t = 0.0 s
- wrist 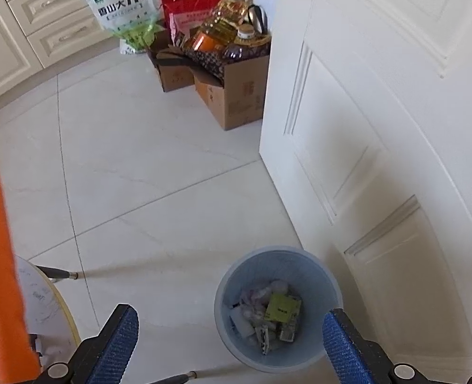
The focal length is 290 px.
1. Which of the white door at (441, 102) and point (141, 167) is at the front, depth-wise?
The white door at (441, 102).
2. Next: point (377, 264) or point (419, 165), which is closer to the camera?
Point (419, 165).
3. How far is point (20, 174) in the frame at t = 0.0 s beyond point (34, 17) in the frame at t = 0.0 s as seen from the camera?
22.3 cm.
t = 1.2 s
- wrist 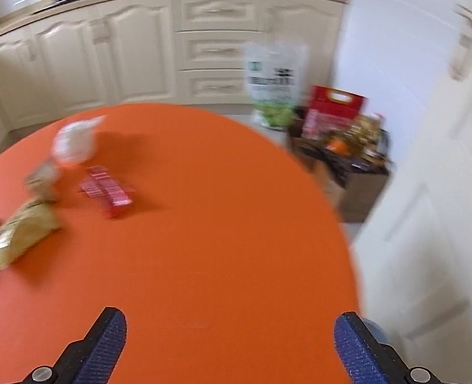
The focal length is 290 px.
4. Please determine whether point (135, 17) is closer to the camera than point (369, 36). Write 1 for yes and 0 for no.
0
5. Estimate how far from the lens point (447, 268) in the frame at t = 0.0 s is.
27.3 cm.
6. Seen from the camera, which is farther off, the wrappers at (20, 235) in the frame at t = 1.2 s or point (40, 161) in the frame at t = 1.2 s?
Point (40, 161) in the frame at t = 1.2 s.
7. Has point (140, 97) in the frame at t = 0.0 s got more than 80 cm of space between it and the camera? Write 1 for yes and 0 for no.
1
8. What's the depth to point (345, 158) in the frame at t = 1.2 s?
118.4 cm.
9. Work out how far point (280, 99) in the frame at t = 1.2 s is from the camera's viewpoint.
156.1 cm.
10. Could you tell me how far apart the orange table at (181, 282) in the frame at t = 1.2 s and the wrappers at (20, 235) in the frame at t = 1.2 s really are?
19.2 cm.
